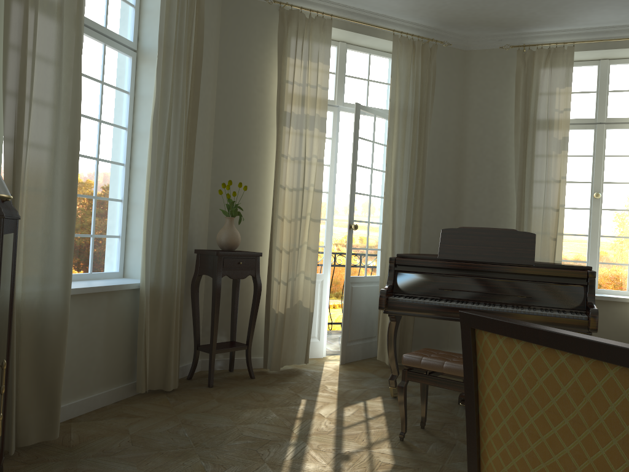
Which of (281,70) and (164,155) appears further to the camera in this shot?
(281,70)

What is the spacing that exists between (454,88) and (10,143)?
4667 millimetres

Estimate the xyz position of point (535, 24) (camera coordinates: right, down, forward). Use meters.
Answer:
(2.28, -2.17, 5.60)

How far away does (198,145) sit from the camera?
4.79 metres

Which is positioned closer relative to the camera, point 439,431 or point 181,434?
point 181,434

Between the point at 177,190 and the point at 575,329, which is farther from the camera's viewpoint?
the point at 177,190

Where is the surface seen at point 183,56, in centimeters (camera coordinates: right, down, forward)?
(-101, -138, 420)

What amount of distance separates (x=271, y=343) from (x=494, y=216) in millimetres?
2817

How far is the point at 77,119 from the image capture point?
317cm

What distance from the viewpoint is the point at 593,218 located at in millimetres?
5893

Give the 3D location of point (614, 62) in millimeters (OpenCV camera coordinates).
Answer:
(3236, -1865, 5874)

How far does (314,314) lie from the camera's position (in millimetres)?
5785

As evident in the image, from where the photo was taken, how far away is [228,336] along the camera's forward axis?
16.8ft

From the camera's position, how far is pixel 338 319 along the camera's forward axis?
13.4 metres

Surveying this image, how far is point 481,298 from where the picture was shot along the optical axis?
414 centimetres

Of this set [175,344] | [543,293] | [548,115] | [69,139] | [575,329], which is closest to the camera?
[69,139]

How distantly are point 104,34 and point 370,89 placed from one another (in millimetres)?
2929

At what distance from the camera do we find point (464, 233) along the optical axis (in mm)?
4359

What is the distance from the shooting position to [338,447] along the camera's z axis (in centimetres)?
335

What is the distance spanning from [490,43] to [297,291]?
11.4ft

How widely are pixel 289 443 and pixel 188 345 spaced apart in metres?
1.77

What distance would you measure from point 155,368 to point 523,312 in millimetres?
2764

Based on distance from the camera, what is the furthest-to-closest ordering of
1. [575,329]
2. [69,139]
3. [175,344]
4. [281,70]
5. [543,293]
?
[281,70]
[175,344]
[543,293]
[575,329]
[69,139]
